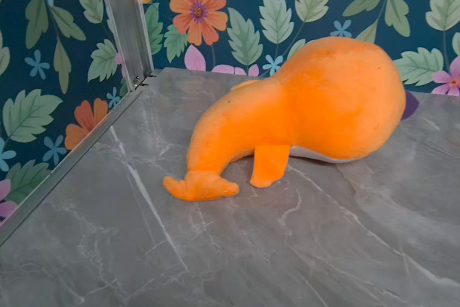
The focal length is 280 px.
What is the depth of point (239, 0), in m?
0.39
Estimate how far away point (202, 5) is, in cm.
40.9
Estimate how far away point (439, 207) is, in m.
0.24
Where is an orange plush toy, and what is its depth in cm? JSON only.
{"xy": [323, 111], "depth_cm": 23.1}
